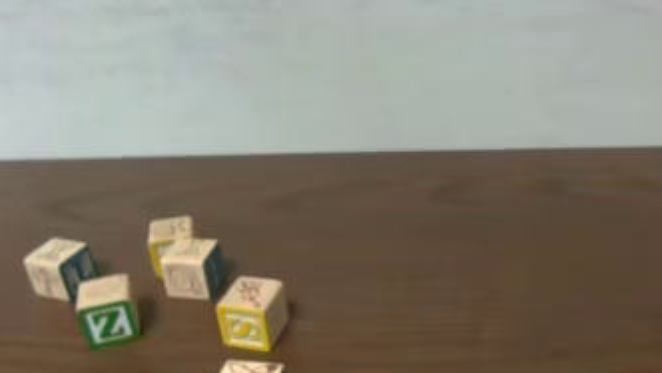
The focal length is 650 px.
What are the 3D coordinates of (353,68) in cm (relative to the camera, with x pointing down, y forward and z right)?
(-10.2, 57.8, 2.1)

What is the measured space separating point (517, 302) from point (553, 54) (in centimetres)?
25.1

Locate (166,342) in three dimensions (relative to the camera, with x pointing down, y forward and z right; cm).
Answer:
(9.3, 38.6, -9.8)

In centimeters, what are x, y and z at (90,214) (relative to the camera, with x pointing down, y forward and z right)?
(2.4, 55.0, -19.8)

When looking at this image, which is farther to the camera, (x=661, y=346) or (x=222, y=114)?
(x=222, y=114)

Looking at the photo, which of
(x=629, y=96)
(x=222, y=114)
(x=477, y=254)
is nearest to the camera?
(x=477, y=254)

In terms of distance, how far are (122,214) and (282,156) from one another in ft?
0.514

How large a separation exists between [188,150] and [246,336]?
304mm

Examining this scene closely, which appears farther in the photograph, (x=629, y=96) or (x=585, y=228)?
(x=629, y=96)

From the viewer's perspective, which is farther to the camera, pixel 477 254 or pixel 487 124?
pixel 487 124

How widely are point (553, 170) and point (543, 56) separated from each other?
0.316ft

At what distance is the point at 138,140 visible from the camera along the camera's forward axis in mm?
641

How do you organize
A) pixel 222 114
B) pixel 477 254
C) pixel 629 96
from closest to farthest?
pixel 477 254 < pixel 629 96 < pixel 222 114

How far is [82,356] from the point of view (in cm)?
38.2

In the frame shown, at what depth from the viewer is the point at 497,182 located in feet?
1.765

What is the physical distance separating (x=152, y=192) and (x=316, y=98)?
166 millimetres

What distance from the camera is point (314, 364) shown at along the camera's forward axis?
1.173ft

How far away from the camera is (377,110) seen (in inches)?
23.23

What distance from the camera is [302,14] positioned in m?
0.565

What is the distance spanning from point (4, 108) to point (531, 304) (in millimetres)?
528

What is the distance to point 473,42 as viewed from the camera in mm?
552

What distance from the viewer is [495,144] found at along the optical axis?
587 mm

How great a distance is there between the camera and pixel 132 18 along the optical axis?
0.591 meters
